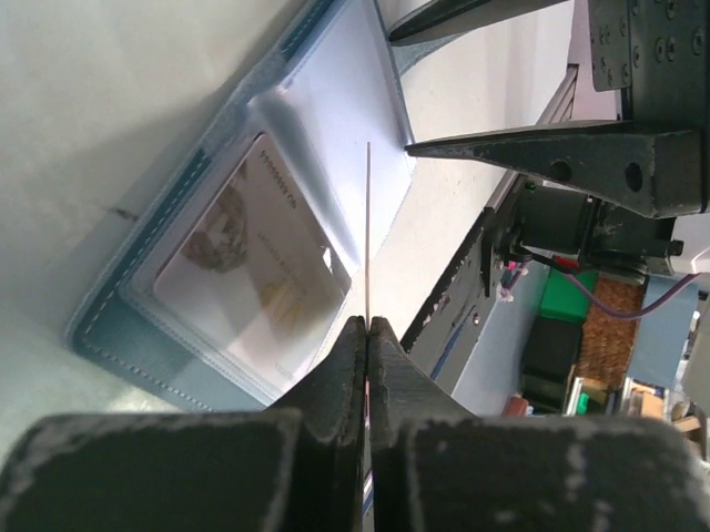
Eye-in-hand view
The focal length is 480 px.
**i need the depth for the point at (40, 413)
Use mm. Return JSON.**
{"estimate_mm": 110}

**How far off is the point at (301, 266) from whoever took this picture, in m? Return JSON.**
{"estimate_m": 0.169}

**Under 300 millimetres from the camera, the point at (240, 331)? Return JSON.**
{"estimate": true}

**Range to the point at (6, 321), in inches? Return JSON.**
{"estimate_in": 3.9}

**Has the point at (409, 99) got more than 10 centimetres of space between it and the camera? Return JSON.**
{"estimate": true}

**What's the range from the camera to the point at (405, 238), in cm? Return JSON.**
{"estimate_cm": 26.9}

